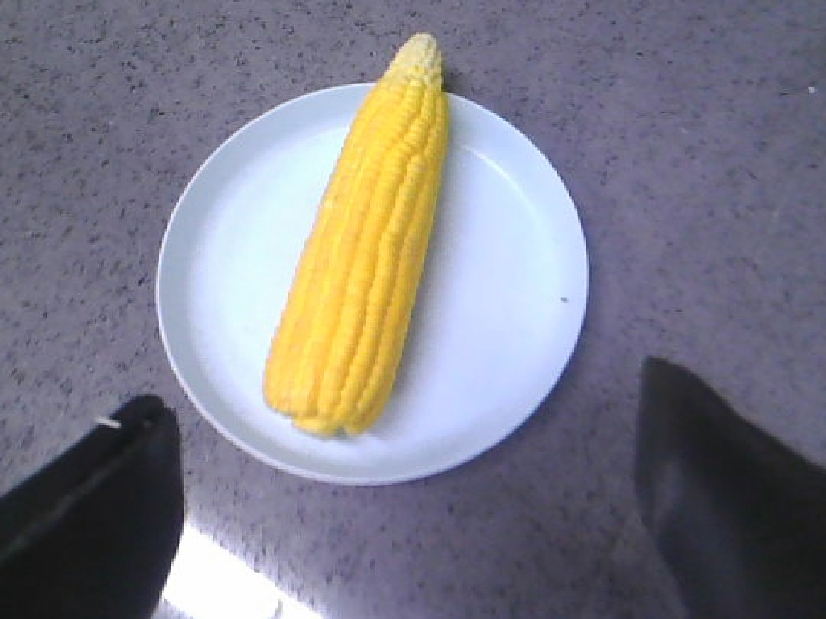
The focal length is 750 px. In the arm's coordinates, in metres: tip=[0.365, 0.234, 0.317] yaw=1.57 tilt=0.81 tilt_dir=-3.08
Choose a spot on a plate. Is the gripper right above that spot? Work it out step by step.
Plate: at (497, 318)
Where the gripper would land: (453, 544)
Gap right in the image ≈ 0.024 m
Gap up in the image ≈ 0.091 m
Image right, in the arm's axes = (cos(yaw), sin(yaw)) = (cos(1.57), sin(1.57)) = (0.001, 1.000)
Image up, in the arm's axes = (-sin(yaw), cos(yaw)) = (-1.000, 0.001)
Move = gap right × image right + gap up × image up = 0.024 × (0.001, 1.000) + 0.091 × (-1.000, 0.001) = (-0.091, 0.024) m
Target = tip + move = (0.365, 0.234) + (-0.091, 0.024) = (0.274, 0.258) m
Distance to move = √((-0.091)² + 0.024²) = 0.094 m
Lined up (within 0.02 m)? 0.094 ≥ 0.02, so no
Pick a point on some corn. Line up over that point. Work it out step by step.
Corn: at (337, 347)
Where the gripper would land: (453, 544)
Gap right in the image ≈ -0.040 m
Gap up in the image ≈ 0.067 m
Image right, in the arm's axes = (cos(yaw), sin(yaw)) = (cos(1.57), sin(1.57)) = (0.001, 1.000)
Image up, in the arm's axes = (-sin(yaw), cos(yaw)) = (-1.000, 0.001)
Move = gap right × image right + gap up × image up = -0.040 × (0.001, 1.000) + 0.067 × (-1.000, 0.001) = (-0.067, -0.040) m
Target = tip + move = (0.365, 0.234) + (-0.067, -0.040) = (0.298, 0.194) m
Distance to move = √((-0.067)² + (-0.040)²) = 0.078 m
Lined up already (within 0.02 m)? 0.078 ≥ 0.02, so no
